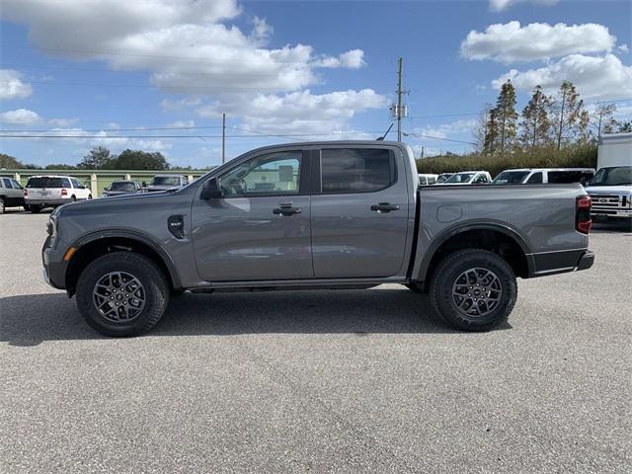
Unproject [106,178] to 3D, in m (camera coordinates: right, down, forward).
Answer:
(-19.57, -5.48, 44.22)

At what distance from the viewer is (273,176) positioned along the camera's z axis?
4789mm

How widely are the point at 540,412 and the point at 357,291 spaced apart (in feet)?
11.6

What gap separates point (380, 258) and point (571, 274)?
15.1ft

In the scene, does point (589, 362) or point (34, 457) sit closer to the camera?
point (34, 457)

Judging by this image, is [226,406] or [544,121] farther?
[544,121]

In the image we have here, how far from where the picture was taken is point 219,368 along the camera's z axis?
3910 mm

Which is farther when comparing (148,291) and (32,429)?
(148,291)

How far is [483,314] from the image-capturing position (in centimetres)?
476

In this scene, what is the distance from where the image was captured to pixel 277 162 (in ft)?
15.8

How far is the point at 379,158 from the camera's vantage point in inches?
192

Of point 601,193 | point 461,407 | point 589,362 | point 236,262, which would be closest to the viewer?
point 461,407

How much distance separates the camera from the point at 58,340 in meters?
4.64

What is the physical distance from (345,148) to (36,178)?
72.6 feet

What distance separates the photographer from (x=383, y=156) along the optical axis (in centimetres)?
487

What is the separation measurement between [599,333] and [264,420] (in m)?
3.56

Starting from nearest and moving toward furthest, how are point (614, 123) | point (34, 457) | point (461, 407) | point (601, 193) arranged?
point (34, 457)
point (461, 407)
point (601, 193)
point (614, 123)

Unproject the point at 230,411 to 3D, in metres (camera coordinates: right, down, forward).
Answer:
(-0.58, 1.18, 3.20)

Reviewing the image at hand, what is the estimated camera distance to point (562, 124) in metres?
40.0

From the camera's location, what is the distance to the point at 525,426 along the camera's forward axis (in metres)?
2.99

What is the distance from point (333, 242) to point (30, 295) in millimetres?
4476

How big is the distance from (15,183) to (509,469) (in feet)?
88.8

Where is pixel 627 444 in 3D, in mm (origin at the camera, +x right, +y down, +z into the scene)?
(1811, 1208, 2756)
